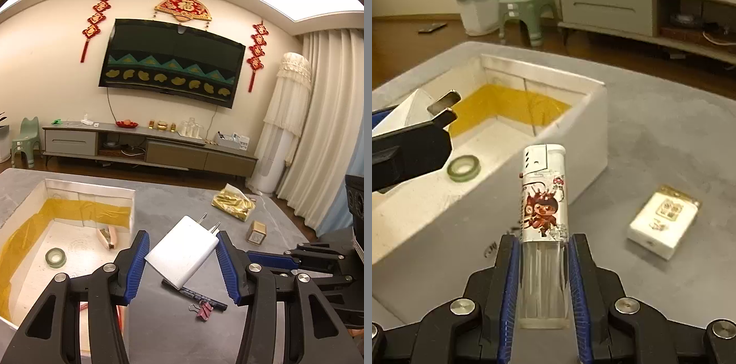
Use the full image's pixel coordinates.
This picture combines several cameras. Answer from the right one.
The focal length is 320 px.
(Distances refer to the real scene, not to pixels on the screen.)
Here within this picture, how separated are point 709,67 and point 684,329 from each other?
1.820m

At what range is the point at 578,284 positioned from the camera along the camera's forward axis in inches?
3.66

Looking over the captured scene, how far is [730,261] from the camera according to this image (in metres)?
0.293

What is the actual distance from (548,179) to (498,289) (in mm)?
60

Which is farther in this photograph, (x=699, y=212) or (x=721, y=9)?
(x=721, y=9)

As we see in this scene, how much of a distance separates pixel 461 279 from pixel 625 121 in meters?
0.344

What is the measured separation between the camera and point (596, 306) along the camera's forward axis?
0.082 meters

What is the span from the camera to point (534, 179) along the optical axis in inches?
5.38

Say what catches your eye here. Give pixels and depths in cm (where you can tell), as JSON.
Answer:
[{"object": "upright clear lighter", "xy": [543, 227]}, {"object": "white-and-gold pack", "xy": [664, 223], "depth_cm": 31.0}, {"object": "charger", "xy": [410, 118], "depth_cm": 11.6}]

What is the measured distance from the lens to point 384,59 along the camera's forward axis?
2424mm

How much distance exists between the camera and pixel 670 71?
155.9 cm

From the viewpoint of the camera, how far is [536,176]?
0.451ft

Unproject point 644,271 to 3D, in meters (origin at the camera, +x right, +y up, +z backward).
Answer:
(0.089, -0.089, -0.304)

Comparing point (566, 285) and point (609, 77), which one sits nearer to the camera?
point (566, 285)

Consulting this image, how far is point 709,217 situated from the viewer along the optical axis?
33.8 centimetres

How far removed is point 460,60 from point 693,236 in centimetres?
71.4

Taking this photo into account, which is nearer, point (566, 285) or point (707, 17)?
point (566, 285)

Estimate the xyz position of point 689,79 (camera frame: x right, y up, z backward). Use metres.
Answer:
(0.698, 0.510, -1.482)
